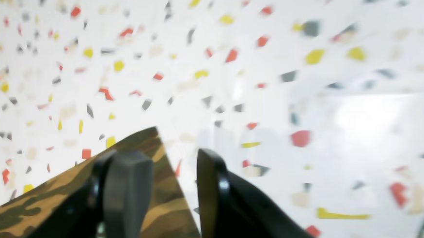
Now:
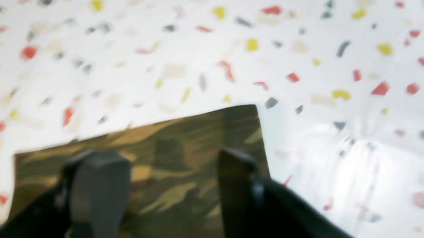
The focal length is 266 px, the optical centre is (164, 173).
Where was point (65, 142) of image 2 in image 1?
[9, 198]
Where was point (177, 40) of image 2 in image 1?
[64, 88]
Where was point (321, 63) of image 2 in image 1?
[176, 56]
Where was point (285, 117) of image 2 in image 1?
[161, 111]
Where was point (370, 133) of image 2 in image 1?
[235, 96]
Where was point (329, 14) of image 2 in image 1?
[171, 13]
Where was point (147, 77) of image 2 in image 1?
[51, 125]
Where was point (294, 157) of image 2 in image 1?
[177, 142]
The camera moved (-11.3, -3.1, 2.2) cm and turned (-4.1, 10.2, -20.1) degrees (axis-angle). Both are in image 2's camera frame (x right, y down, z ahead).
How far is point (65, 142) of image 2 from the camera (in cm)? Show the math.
In image 1: (9, 198)
Lens distortion: small
With the camera's turn undone = (9, 198) rotated by (4.1, -10.2, 20.1) degrees = (-58, 110)
Disparity in x = -58 - 65 = -123 px
Pixels from centre = -58 - 164 = -222 px
Depth = (focal length * move right - pixels from centre * move ahead) / disparity = (266 * (-11.3) - (-222) * 2.2) / (-123) = (-3005.8 - (-488.4)) / (-123) = -2517.4 / (-123) = 20.5 cm
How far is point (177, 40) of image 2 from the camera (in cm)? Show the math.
In image 1: (64, 88)
Lens distortion: small
With the camera's turn undone = (64, 88) rotated by (4.1, -10.2, 20.1) degrees = (47, 18)
Disparity in x = 47 - 177 = -130 px
Pixels from centre = 47 - 164 = -117 px
Depth = (focal length * move right - pixels from centre * move ahead) / disparity = (266 * (-11.3) - (-117) * 2.2) / (-130) = (-3005.8 - (-257.4)) / (-130) = -2748.4 / (-130) = 21.1 cm
